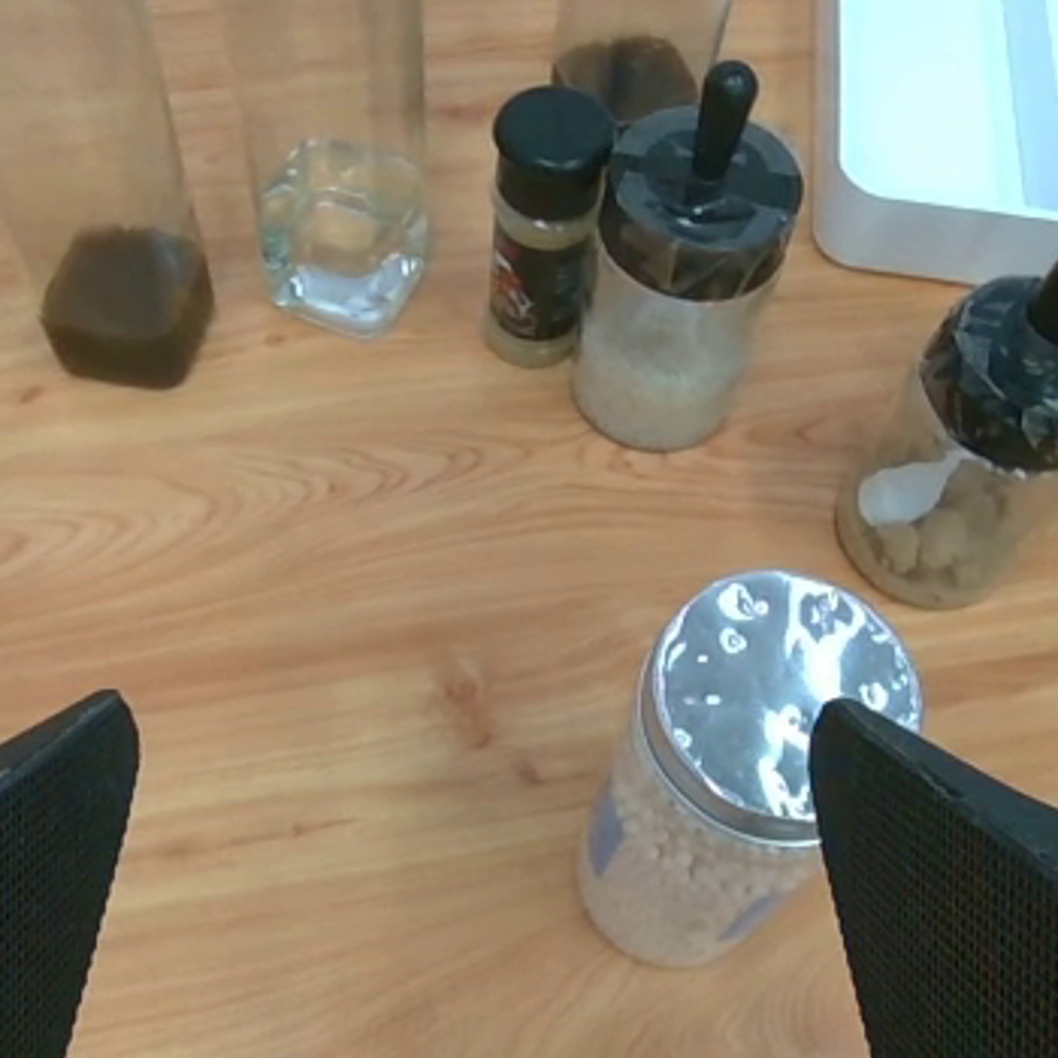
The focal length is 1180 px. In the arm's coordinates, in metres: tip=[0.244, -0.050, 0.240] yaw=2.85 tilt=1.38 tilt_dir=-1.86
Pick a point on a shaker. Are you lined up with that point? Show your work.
Shaker: pixel (705, 185)
Going straight down, the gripper lands at: (463, 1024)
Gap right in the picture ≈ 0.071 m
Gap up in the picture ≈ 0.226 m
Picture right, in the arm's axes = (cos(yaw), sin(yaw)) = (cos(2.85), sin(2.85)) = (-0.958, 0.287)
Picture up, in the arm's axes = (-sin(yaw), cos(yaw)) = (-0.287, -0.958)
Move = gap right × picture right + gap up × picture up = 0.071 × (-0.958, 0.287) + 0.226 × (-0.287, -0.958) = (-0.133, -0.196) m
New position = tip + move = (0.244, -0.050) + (-0.133, -0.196) = (0.111, -0.246) m
Distance to move = √((-0.133)² + (-0.196)²) = 0.237 m
Lined up (within 0.02 m)? 0.237 ≥ 0.02, so no
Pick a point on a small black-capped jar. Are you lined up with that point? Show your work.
Small black-capped jar: pixel (551, 131)
Going straight down, the gripper lands at: (463, 1024)
Gap right in the picture ≈ 0.025 m
Gap up in the picture ≈ 0.257 m
Picture right, in the arm's axes = (cos(yaw), sin(yaw)) = (cos(2.85), sin(2.85)) = (-0.958, 0.287)
Picture up, in the arm's axes = (-sin(yaw), cos(yaw)) = (-0.287, -0.958)
Move = gap right × picture right + gap up × picture up = 0.025 × (-0.958, 0.287) + 0.257 × (-0.287, -0.958) = (-0.098, -0.239) m
New position = tip + move = (0.244, -0.050) + (-0.098, -0.239) = (0.146, -0.289) m
Distance to move = √((-0.098)² + (-0.239)²) = 0.258 m
Lined up (within 0.02 m)? 0.258 ≥ 0.02, so no
